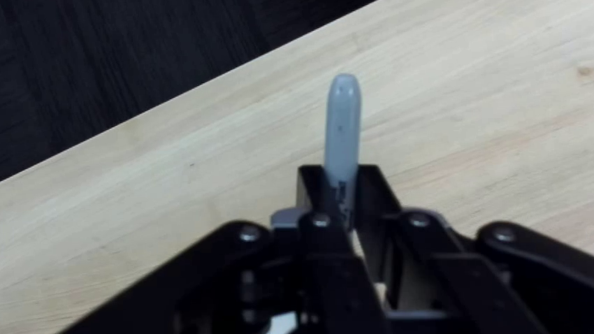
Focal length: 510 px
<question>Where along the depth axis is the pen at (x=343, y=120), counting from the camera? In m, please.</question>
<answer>0.163 m</answer>
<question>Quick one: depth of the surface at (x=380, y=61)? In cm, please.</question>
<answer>30.4 cm</answer>
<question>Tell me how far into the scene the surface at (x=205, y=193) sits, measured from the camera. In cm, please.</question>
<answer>31.3 cm</answer>
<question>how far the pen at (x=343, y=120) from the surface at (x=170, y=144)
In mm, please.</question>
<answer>179 mm</answer>
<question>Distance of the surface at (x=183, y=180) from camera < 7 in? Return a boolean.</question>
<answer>false</answer>
